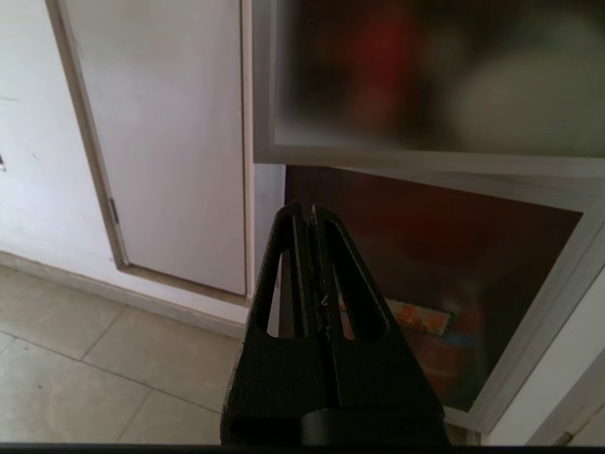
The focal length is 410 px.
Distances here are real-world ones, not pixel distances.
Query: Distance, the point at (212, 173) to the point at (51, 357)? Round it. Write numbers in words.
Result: Ninety-one centimetres.
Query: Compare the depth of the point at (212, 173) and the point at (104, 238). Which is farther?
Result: The point at (104, 238).
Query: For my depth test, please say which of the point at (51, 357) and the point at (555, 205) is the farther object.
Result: The point at (51, 357).
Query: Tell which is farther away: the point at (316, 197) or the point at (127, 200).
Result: The point at (127, 200).
